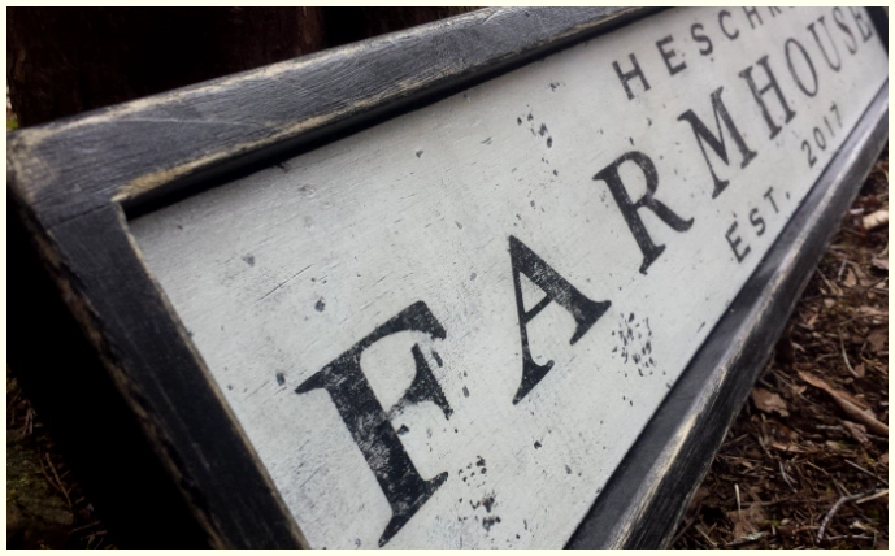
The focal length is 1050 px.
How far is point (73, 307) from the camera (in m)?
0.459
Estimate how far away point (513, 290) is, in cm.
62.5
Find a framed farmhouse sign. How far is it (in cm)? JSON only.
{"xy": [442, 274], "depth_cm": 59.1}
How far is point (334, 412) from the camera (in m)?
0.525
